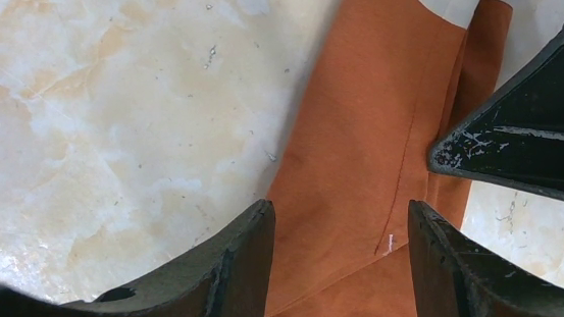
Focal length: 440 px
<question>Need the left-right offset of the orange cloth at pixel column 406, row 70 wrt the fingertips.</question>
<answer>3.1 cm right.</answer>
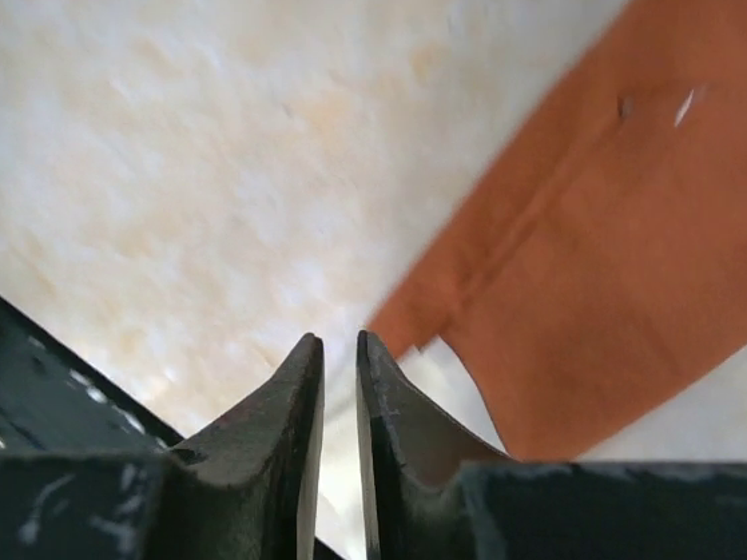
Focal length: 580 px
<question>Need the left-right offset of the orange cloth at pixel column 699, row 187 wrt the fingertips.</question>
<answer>10.6 cm right.</answer>
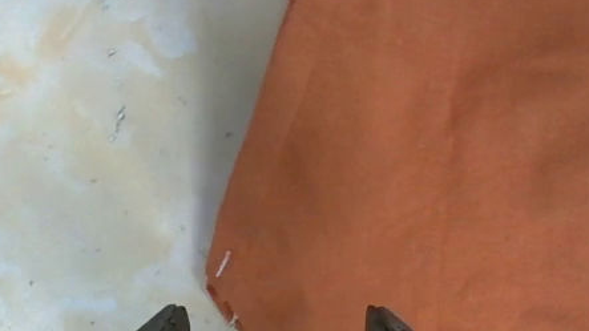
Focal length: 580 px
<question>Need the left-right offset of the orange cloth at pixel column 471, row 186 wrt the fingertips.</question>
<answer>6.4 cm right.</answer>
